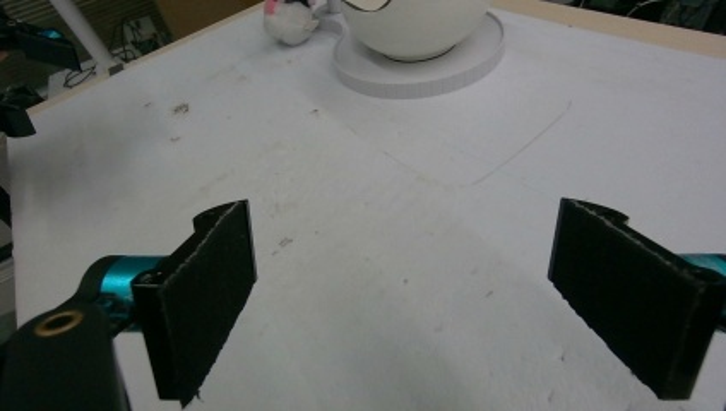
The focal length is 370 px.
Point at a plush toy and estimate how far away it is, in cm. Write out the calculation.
Position in the image: (291, 23)
Endpoints: (264, 23), (317, 23)
Apparent size = 317 - 264 = 53 px
Real size ~ 5.9 cm
Distance from the camera = focal length * real size / apparent size = 370 * 5.9 / 53 = 41.2 cm
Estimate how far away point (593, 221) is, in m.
0.084
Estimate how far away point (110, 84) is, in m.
0.469
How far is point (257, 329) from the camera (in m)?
0.197
